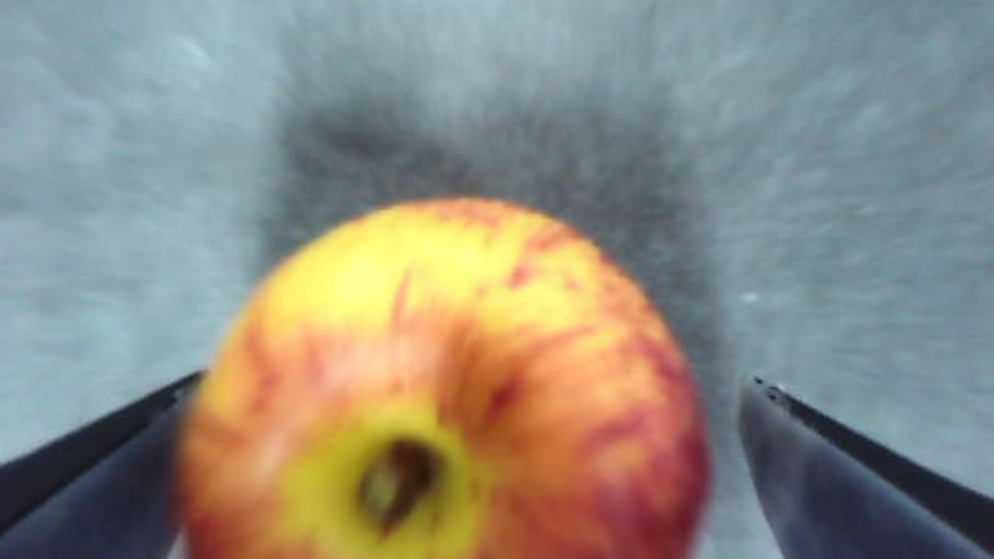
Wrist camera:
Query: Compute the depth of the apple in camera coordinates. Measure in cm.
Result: Depth: 9 cm.
